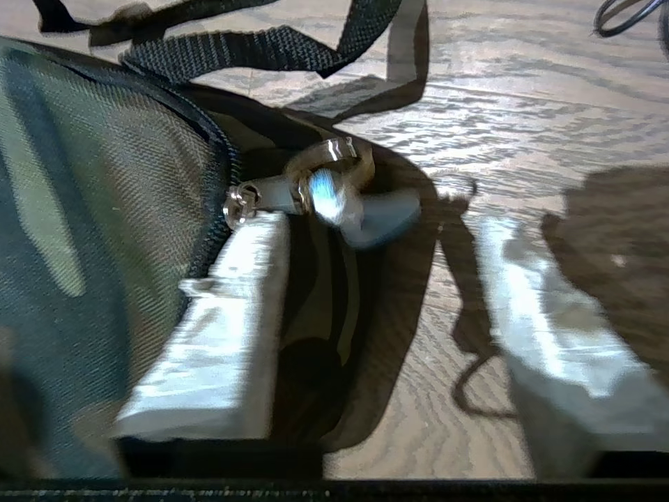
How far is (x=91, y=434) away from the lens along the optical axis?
6.90 inches

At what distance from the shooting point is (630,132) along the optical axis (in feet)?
0.786

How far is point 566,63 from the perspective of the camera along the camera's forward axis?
0.247 metres

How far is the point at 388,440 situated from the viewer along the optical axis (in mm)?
306

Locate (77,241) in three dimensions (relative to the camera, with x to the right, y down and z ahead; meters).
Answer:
(-0.086, -0.003, 0.152)

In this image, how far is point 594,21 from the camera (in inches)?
9.43

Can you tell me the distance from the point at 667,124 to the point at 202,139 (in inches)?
9.46

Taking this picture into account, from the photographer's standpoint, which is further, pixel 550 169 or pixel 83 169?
pixel 550 169

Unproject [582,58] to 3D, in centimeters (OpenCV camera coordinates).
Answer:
(13.7, -10.6, 24.4)

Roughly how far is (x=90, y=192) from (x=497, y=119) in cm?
22.0

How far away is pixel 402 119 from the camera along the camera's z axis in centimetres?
28.4

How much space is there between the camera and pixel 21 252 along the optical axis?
162mm

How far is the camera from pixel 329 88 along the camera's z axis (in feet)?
0.972

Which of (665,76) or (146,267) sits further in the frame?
(665,76)

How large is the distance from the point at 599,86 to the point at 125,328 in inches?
10.29

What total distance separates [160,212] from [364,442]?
24.1cm

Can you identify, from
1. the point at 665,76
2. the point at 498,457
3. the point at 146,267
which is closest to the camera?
the point at 146,267
